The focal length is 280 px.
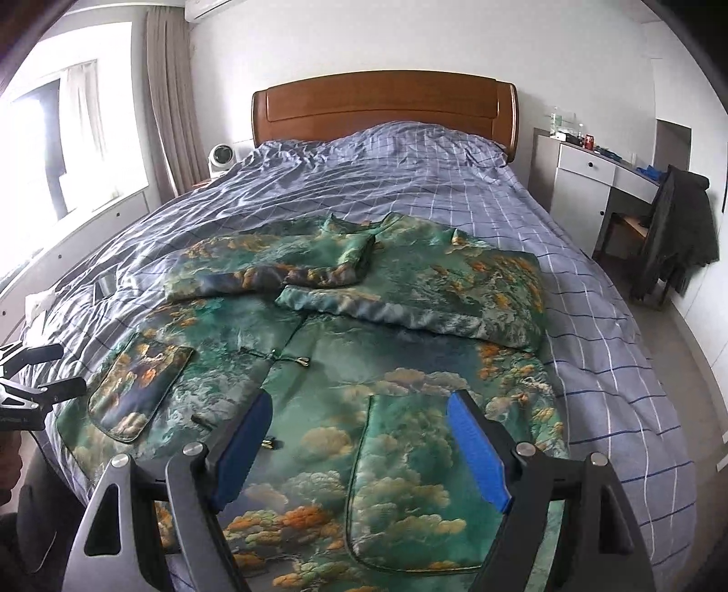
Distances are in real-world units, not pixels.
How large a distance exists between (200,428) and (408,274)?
0.965 ft

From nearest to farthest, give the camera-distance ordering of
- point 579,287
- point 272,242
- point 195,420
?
point 195,420, point 579,287, point 272,242

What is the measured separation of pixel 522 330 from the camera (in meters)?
0.269

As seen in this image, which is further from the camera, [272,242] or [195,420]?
[272,242]

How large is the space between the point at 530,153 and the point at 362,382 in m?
2.027

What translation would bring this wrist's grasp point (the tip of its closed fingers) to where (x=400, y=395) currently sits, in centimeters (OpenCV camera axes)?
(3.1, 2.8, 8.7)

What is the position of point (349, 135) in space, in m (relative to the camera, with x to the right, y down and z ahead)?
(-0.068, -1.172, 1.549)

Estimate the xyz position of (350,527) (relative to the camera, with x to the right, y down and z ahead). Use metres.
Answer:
(-0.006, 0.134, 0.139)

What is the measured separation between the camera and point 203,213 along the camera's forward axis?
73.7cm

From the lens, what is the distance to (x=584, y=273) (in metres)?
0.375

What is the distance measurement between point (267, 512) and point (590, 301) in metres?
0.485

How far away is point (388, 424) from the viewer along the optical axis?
19.4cm

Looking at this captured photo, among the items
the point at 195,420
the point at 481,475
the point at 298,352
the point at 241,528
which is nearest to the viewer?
the point at 481,475

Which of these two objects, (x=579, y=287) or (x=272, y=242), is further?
(x=272, y=242)

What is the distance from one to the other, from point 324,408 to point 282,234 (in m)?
0.391

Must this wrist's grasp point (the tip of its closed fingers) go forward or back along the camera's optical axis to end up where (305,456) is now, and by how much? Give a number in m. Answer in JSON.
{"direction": "forward", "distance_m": 0.050}

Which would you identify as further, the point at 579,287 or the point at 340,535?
the point at 579,287

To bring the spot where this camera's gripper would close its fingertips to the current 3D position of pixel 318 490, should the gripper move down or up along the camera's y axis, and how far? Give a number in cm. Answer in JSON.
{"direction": "down", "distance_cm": 8.1}

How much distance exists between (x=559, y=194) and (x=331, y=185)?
129.9 cm

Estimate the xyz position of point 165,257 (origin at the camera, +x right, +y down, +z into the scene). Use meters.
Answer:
(-0.431, -0.129, 0.503)

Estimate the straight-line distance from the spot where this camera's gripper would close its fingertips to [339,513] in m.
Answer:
0.095

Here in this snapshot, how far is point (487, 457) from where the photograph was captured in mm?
72

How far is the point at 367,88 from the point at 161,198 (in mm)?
1895

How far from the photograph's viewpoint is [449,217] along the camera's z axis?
59.2cm

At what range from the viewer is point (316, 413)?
8.26 inches

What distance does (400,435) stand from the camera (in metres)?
0.187

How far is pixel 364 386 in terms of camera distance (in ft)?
0.755
